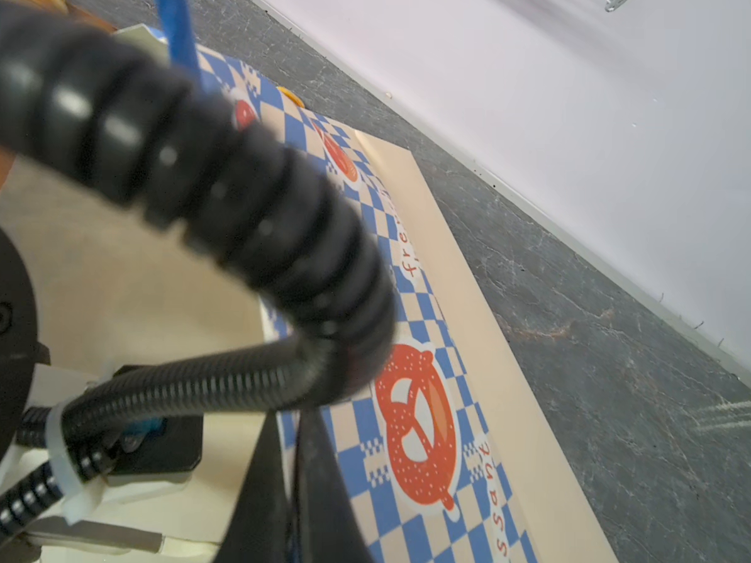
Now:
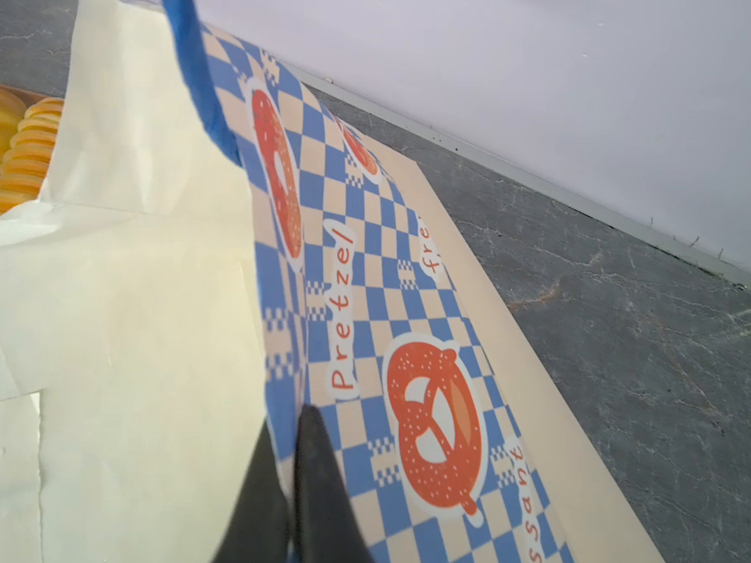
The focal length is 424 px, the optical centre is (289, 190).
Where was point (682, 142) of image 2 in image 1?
[707, 226]
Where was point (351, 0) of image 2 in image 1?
[431, 26]
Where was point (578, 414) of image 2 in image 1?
[569, 444]
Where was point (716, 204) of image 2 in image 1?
[727, 292]
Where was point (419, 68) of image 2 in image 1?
[478, 103]
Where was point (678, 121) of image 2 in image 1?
[708, 205]
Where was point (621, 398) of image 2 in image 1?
[609, 440]
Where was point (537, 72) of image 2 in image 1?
[587, 130]
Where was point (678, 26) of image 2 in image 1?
[726, 117]
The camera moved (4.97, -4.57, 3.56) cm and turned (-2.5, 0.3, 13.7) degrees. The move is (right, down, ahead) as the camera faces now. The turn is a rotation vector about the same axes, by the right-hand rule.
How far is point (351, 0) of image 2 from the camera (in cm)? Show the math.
In image 1: (431, 26)
Lens distortion: small, but non-square pixels can throw off triangulation
Depth ≈ 48.0 cm
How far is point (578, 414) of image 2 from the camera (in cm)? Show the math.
In image 1: (569, 444)
Lens distortion: small, but non-square pixels can throw off triangulation
Depth ≈ 36.6 cm
